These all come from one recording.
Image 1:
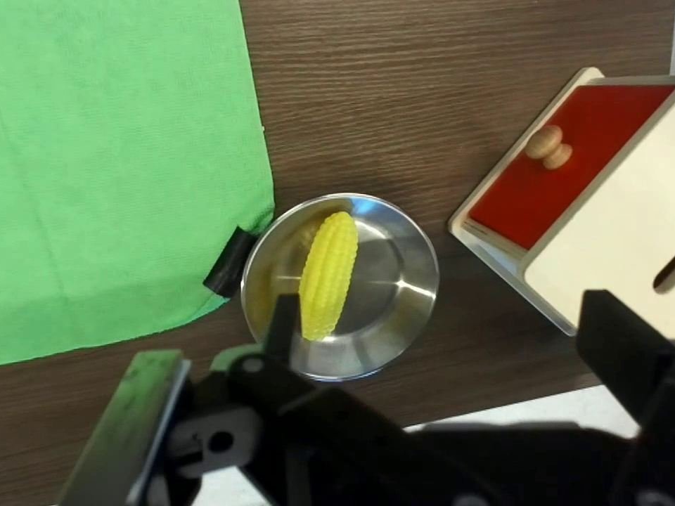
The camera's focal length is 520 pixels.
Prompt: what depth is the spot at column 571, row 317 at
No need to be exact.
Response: Roughly 28 cm.

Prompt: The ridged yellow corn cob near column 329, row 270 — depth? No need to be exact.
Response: That's 33 cm.

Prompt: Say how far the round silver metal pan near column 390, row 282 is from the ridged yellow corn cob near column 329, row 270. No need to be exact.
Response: Estimated: 6 cm.

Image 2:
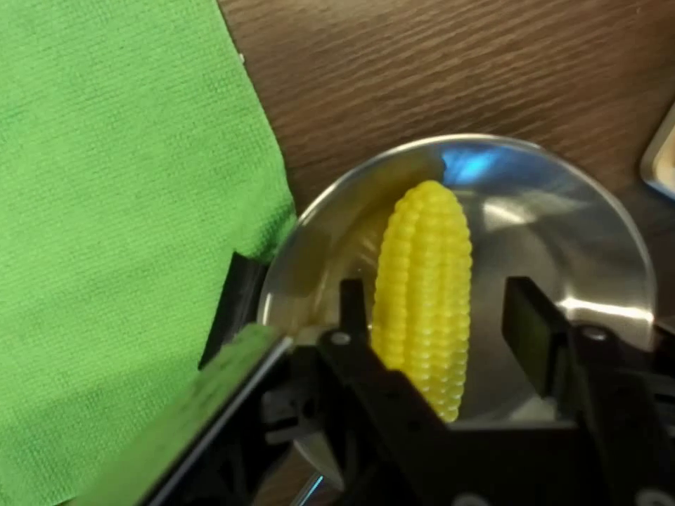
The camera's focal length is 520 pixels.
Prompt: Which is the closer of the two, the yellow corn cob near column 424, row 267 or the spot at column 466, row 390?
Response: The yellow corn cob near column 424, row 267 is nearer.

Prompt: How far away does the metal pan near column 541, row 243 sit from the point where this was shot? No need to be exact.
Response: 18 cm.

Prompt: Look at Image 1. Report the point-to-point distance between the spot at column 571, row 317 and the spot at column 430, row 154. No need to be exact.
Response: Roughly 15 cm in a straight line.

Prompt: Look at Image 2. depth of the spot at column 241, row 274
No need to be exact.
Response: 19 cm or so.

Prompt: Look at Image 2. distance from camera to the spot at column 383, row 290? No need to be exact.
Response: The depth is 17 cm.

